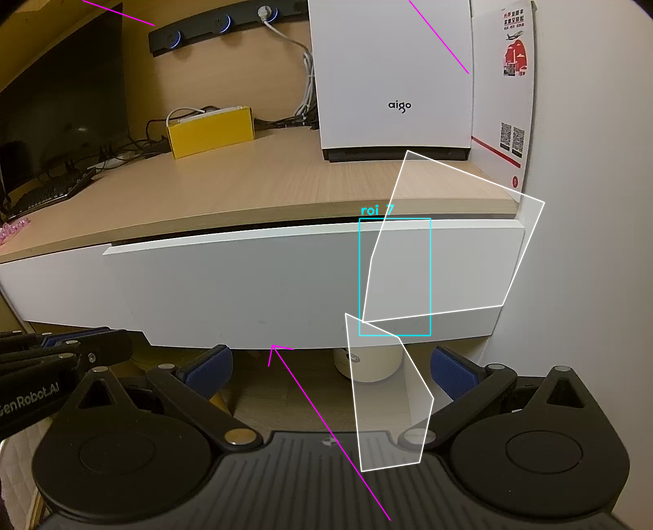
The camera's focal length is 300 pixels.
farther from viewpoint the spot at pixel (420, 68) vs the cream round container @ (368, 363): the cream round container @ (368, 363)
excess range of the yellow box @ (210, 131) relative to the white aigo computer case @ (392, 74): 26.1 centimetres
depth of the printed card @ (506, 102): 23.9 centimetres
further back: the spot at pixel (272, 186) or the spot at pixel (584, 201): the spot at pixel (272, 186)
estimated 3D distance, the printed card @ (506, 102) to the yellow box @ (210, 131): 57.8 centimetres
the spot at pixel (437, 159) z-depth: 38.2 centimetres
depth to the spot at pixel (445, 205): 27.6 centimetres
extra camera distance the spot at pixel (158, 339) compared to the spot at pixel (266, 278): 7.5 centimetres
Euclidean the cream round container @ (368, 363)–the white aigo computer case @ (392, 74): 81.0 centimetres
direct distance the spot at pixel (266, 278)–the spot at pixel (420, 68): 32.5 centimetres
